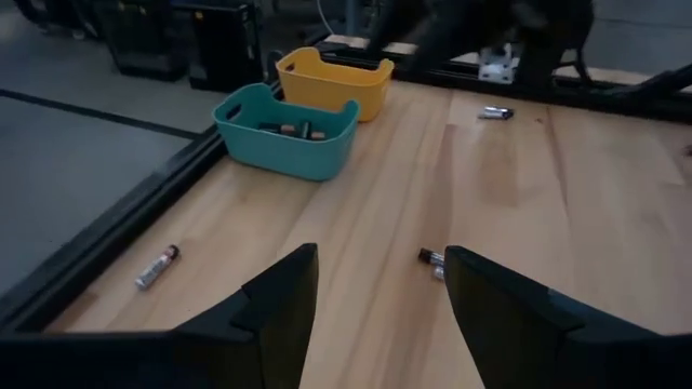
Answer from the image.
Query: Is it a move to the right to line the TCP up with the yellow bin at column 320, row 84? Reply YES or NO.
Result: NO
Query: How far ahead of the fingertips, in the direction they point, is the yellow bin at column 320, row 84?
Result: 0.385 metres
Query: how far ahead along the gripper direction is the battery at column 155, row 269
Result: 0.157 metres
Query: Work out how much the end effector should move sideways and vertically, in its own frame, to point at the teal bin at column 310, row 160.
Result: left: 0.050 metres / down: 0.032 metres
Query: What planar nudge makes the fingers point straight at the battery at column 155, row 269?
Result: left: 0.173 metres / down: 0.101 metres
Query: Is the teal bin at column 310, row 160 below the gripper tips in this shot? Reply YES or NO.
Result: NO
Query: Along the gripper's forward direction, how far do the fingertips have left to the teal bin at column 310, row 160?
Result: 0.260 metres
